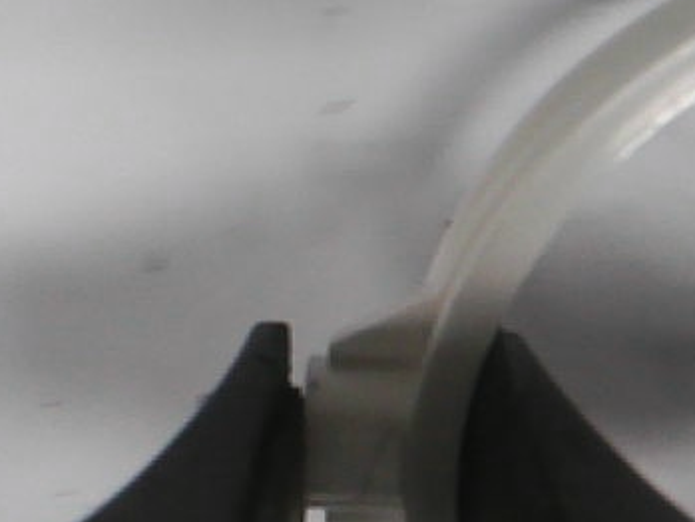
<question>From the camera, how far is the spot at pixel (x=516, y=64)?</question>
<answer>13.8 centimetres</answer>
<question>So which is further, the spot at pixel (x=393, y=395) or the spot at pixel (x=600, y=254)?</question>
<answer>the spot at pixel (x=600, y=254)</answer>
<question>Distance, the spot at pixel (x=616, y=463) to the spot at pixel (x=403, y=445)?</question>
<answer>3.3 centimetres</answer>
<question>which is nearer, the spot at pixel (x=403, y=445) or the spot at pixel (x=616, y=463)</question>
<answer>the spot at pixel (x=616, y=463)</answer>
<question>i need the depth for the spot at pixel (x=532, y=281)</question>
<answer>14.8 centimetres</answer>
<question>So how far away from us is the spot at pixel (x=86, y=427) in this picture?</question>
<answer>15.6 centimetres</answer>
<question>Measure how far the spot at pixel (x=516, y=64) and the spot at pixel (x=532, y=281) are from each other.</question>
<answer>3.3 centimetres</answer>
